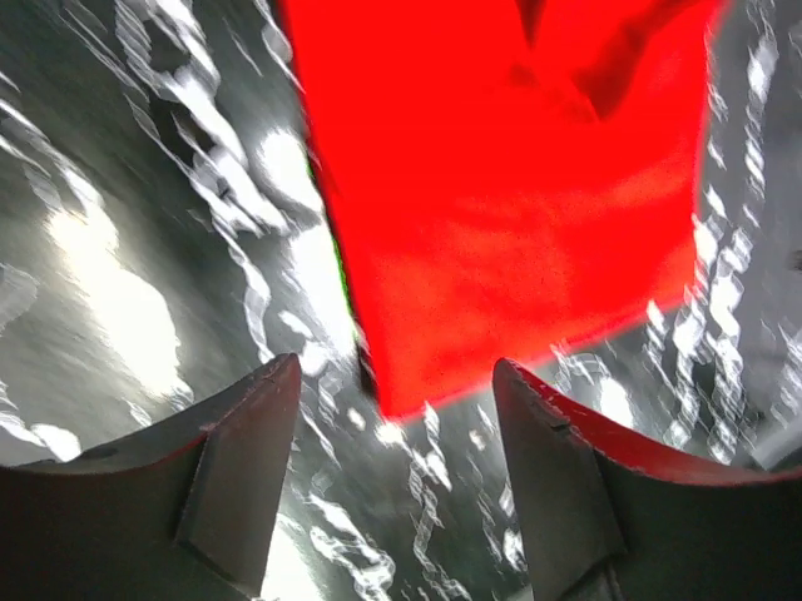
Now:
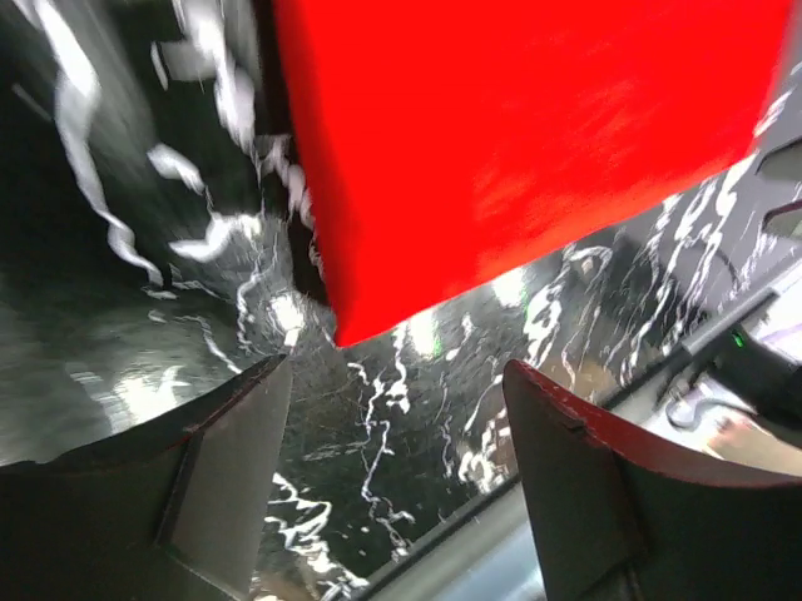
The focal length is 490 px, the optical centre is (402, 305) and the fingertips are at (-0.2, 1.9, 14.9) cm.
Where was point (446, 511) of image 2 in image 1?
[501, 594]
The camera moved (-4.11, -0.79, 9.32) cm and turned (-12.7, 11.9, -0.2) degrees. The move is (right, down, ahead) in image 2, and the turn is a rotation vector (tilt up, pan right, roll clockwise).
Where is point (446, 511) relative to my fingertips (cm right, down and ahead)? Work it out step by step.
Same point in image 1: (501, 594)
Lens distortion: small
Corrected for the turn = (501, 594) rotated by (12.7, -11.9, 0.2) degrees = (392, 459)
Disparity in x = 392 - 446 = -54 px
Pixels from centre = 392 - 402 = -10 px
Depth = (focal length * move right - pixels from centre * move ahead) / disparity = (490 * (-4.11) - (-10) * 9.32) / (-54) = (-2013.9 - (-93.2)) / (-54) = -1920.7 / (-54) = 35.6 cm
Right of the camera = (x - centre x) * depth / focal length = (446 - 402) * 35.6 / 490 = 3.2 cm
Down from the camera = (y - centre y) * depth / focal length = (511 - 305) * 35.6 / 490 = 15.0 cm
From the fingertips = (right, down, depth) - fingertips = (3.2, 15.0, 35.6) - (-0.2, 1.9, 14.9) = (3.4, 13.1, 20.7) cm
Would closing now pinch that exact spot? no
